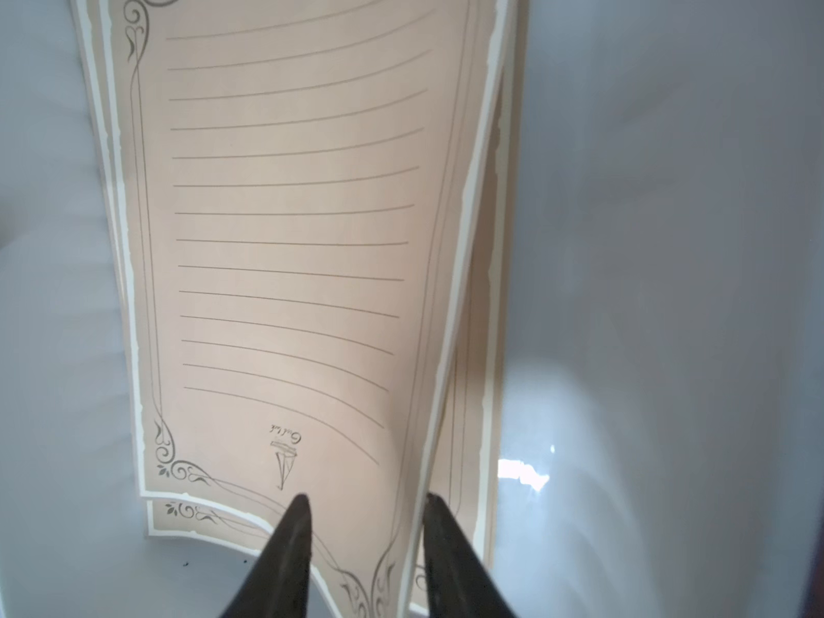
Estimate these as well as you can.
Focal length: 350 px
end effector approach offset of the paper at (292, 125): 3.8in
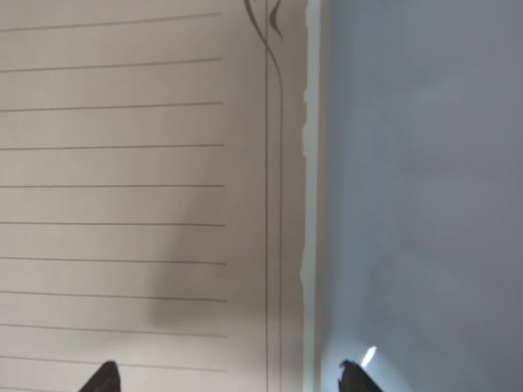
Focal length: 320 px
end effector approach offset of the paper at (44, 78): 1.8in
